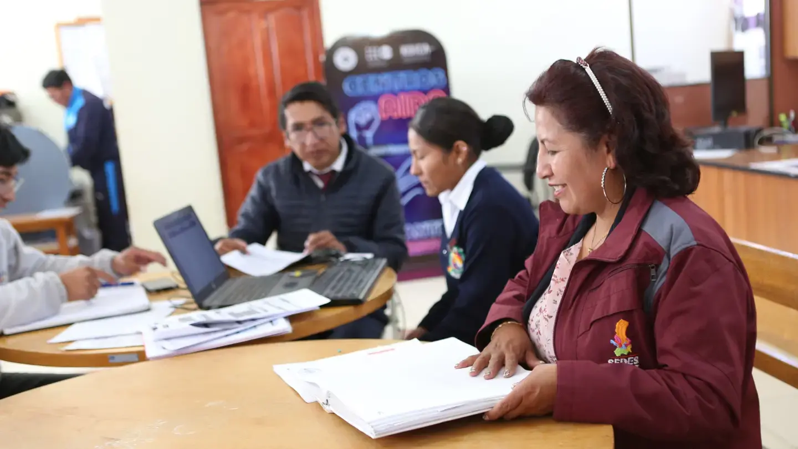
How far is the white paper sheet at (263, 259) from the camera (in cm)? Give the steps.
Edges: (220, 259), (307, 254)
Actual span ≈ 28.2 cm
Span in the image = √((307 - 220)² + (259 - 254)²) = 87 px
Focal length ≈ 750 px
Depth = focal length × actual span / span in the image = 750 × 28.2 / 87 = 243.1 cm
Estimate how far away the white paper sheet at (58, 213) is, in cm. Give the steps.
Edges: (36, 214), (81, 211)
Actual span ≈ 34.2 cm
Span in the image = √((81 - 36)² + (214 - 211)²) = 45 px
Depth = focal length × actual span / span in the image = 750 × 34.2 / 45 = 570.0 cm
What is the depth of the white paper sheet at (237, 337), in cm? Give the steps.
Edges: (143, 346), (291, 331)
Actual span ≈ 32.3 cm
Span in the image = √((291 - 143)² + (346 - 331)²) = 149 px
Depth = focal length × actual span / span in the image = 750 × 32.3 / 149 = 162.6 cm
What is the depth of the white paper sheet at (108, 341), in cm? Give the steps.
Edges: (64, 347), (143, 339)
Actual span ≈ 18.0 cm
Span in the image = √((143 - 64)² + (347 - 339)²) = 79 px
Depth = focal length × actual span / span in the image = 750 × 18.0 / 79 = 170.9 cm
